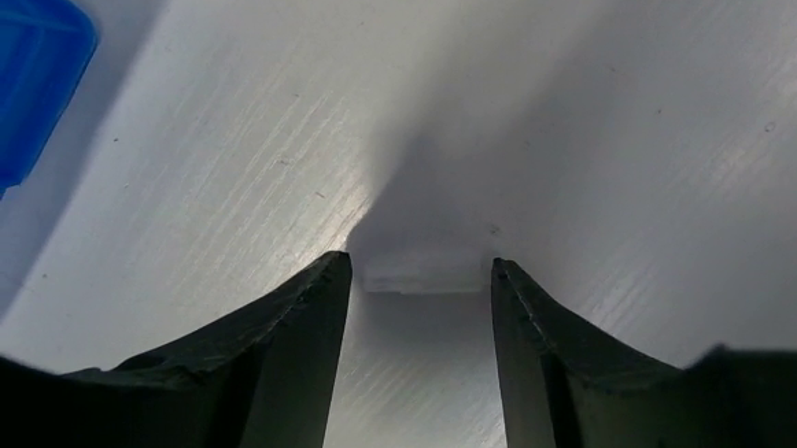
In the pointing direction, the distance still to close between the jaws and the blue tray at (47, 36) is 3.9 cm.
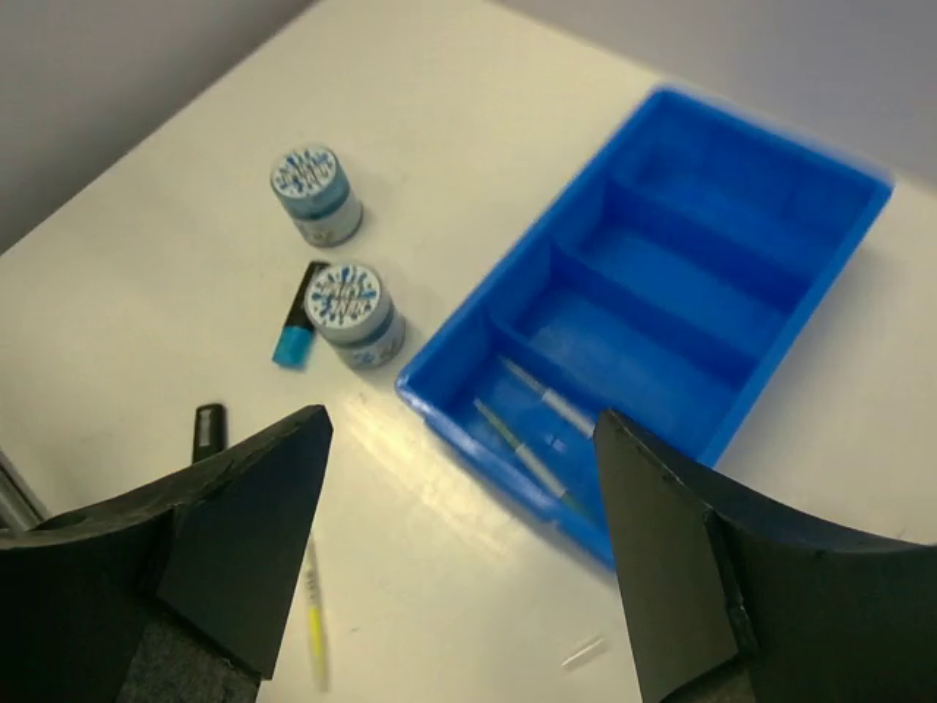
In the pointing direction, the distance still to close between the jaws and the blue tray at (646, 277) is 28.4 cm.
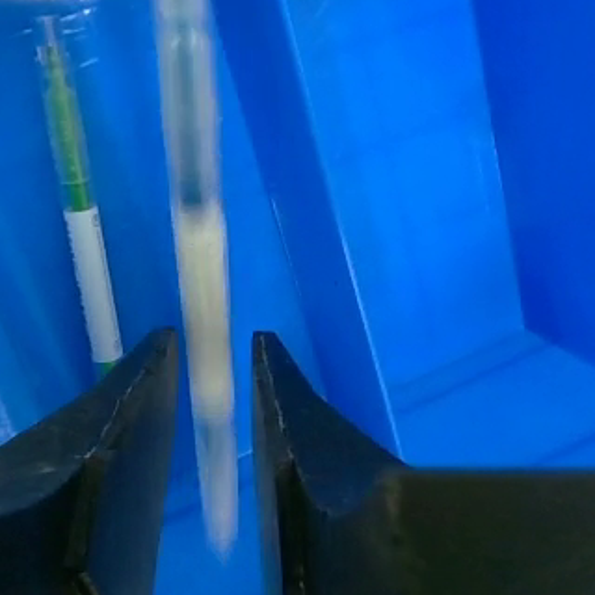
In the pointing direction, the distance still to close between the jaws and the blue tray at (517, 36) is 11.0 cm.
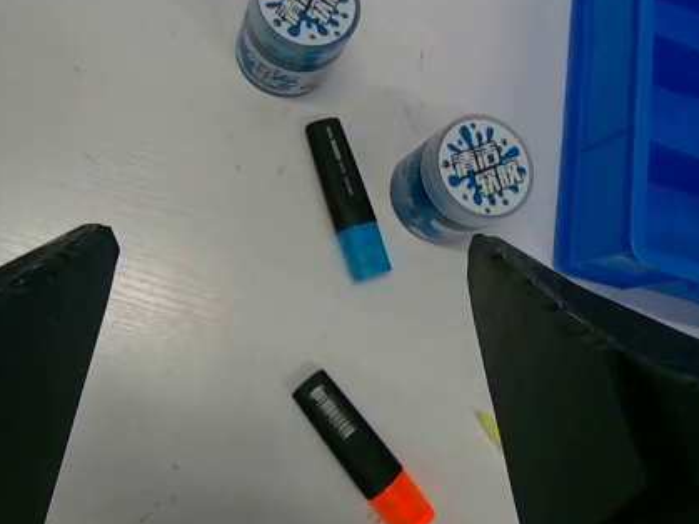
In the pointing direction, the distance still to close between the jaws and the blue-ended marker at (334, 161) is 18.6 cm.
